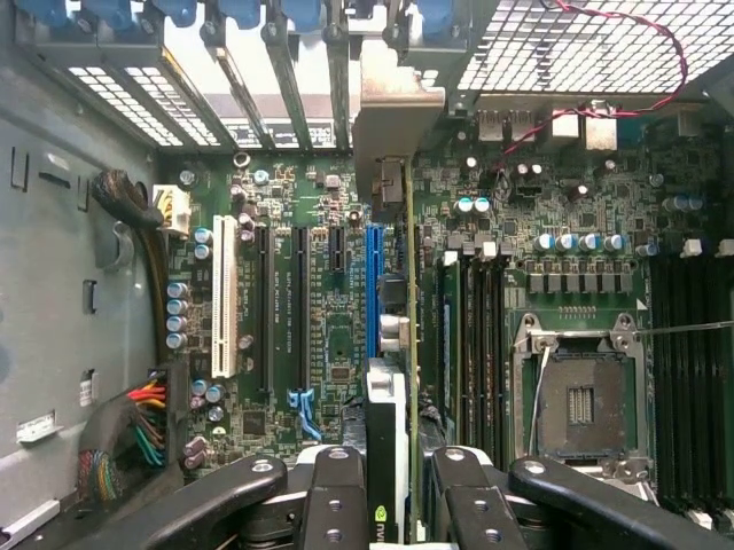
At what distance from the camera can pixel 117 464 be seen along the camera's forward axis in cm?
18.6

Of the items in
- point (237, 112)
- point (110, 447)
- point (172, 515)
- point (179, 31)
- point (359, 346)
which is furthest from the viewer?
point (359, 346)

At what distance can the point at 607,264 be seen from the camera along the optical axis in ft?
0.848

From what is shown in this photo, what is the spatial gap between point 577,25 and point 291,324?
19.0cm

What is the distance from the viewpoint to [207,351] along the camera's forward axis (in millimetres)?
249

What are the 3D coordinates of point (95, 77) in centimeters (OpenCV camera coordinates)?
(-10.1, -7.6, 16.8)

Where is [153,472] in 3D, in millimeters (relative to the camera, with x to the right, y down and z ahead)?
(-101, 91, 212)

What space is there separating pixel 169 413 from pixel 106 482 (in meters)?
0.049

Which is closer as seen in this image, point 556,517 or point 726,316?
point 556,517

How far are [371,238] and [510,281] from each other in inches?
3.27

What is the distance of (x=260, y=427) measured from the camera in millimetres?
248

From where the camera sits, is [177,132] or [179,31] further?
[177,132]

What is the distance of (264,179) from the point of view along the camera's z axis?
25.4 centimetres

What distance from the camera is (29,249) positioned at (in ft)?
0.512

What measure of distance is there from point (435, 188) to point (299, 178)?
7.7cm

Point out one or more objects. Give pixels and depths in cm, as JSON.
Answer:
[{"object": "processor socket", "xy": [579, 401], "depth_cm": 25.2}, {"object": "gpu", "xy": [389, 448], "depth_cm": 12.1}, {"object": "main board", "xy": [334, 345], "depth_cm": 25.2}]

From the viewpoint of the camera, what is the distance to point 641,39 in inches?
7.00

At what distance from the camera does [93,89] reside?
0.176 metres
